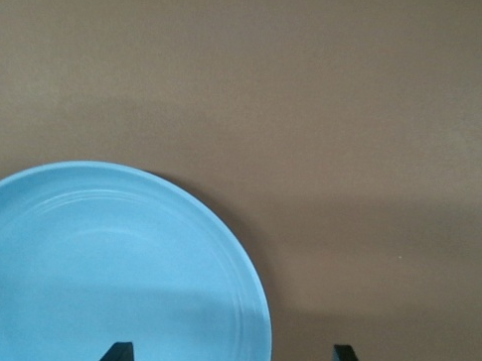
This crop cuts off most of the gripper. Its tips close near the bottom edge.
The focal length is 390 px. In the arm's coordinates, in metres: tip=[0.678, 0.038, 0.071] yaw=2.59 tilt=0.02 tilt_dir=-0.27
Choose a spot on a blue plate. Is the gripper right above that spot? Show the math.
Blue plate: at (75, 258)
Spot straight below the gripper: (244, 306)
Gap right in the image ≈ -0.101 m
Gap up in the image ≈ 0.028 m
Image right, in the arm's axes = (cos(yaw), sin(yaw)) = (cos(2.59), sin(2.59)) = (-0.852, 0.524)
Image up, in the arm's axes = (-sin(yaw), cos(yaw)) = (-0.524, -0.852)
Move = gap right × image right + gap up × image up = -0.101 × (-0.852, 0.524) + 0.028 × (-0.524, -0.852) = (0.071, -0.077) m
New position = tip + move = (0.678, 0.038) + (0.071, -0.077) = (0.749, -0.039) m
Distance to move = √(0.071² + (-0.077)²) = 0.105 m
Lined up (within 0.02 m)? 0.105 ≥ 0.02, so no
